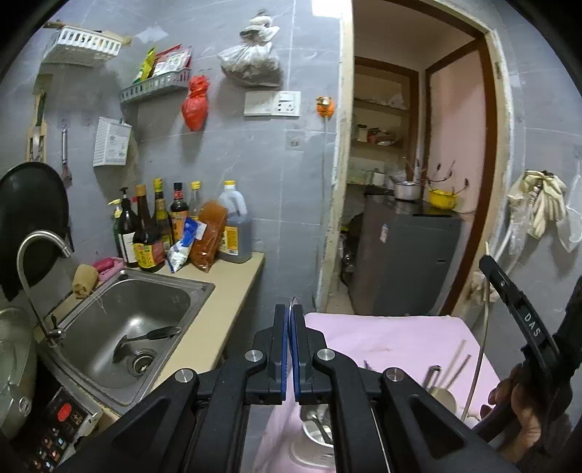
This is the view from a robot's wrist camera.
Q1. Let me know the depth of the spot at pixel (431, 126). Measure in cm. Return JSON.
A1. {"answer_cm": 132.6}

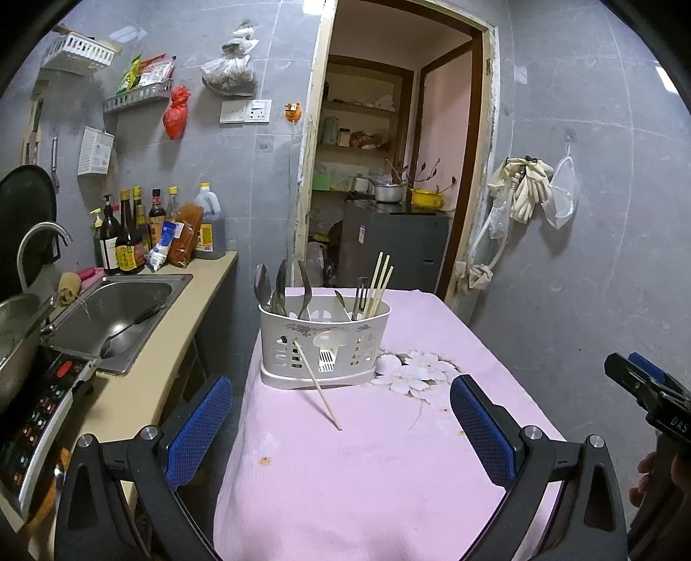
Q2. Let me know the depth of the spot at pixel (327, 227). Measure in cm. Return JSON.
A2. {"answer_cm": 207.1}

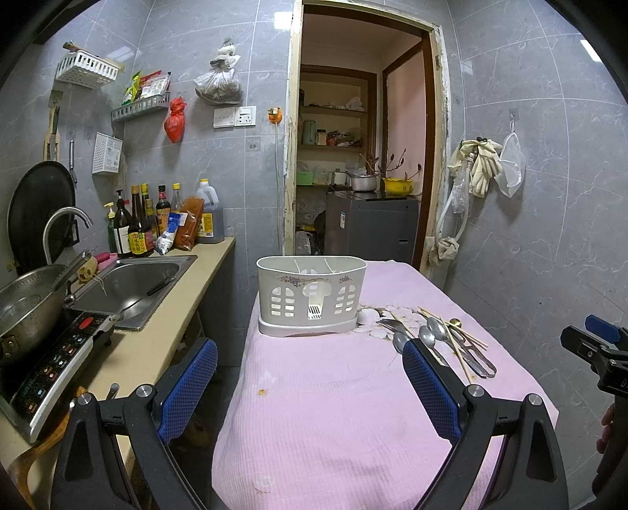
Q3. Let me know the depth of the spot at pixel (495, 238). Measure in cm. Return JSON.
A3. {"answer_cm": 79.0}

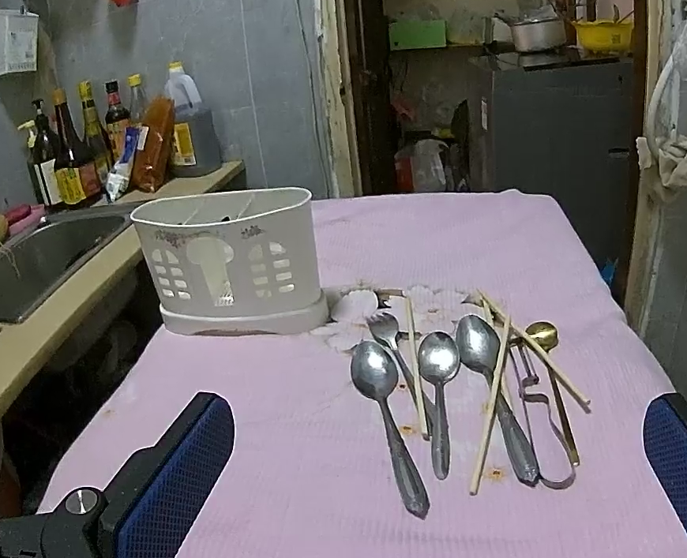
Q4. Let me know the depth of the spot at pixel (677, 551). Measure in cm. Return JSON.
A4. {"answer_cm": 19.9}

